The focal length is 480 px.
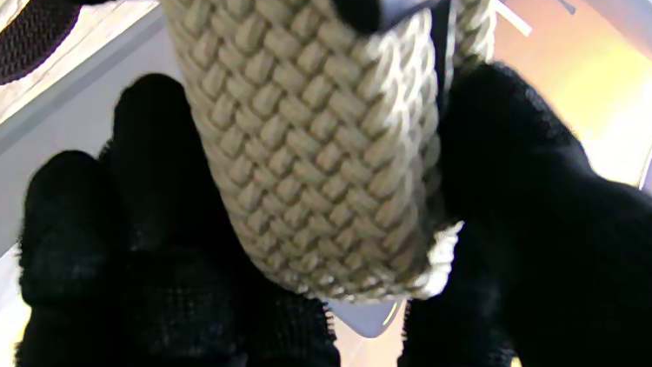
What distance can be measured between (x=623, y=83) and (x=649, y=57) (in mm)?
119

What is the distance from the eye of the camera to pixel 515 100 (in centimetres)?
8.5

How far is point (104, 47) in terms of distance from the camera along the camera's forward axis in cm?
46.6

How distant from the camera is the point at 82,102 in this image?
0.436 metres

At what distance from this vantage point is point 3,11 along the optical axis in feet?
0.940

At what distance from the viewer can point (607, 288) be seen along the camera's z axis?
61mm

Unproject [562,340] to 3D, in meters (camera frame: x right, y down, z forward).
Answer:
(0.031, 0.021, 0.064)

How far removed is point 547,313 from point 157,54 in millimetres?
495

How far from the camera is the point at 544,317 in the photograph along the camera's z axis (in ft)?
0.218

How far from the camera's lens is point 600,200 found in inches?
2.65

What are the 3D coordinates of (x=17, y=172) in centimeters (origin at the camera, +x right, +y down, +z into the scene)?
(-26.4, -1.0, 38.7)

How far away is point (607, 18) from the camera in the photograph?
882 millimetres

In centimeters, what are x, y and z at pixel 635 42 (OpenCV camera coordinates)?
(53.4, -24.1, 89.6)

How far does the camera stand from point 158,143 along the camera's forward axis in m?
0.091
